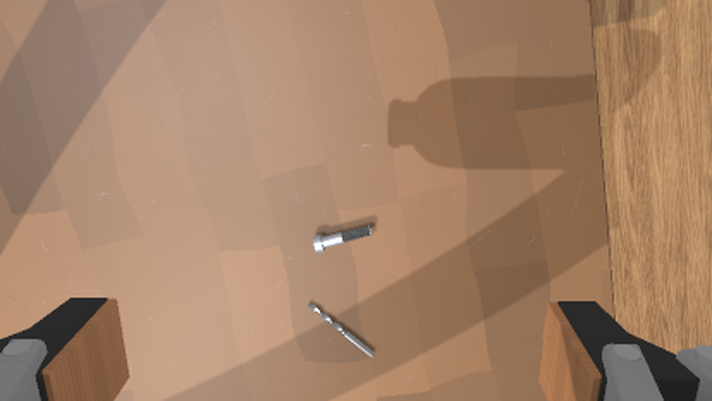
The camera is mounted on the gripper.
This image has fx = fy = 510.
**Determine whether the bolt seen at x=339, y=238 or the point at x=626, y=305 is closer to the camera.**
The bolt seen at x=339, y=238.

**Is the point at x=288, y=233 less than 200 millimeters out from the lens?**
No.

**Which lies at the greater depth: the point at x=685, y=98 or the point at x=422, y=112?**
The point at x=685, y=98.

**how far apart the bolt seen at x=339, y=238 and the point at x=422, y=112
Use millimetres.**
104 millimeters.

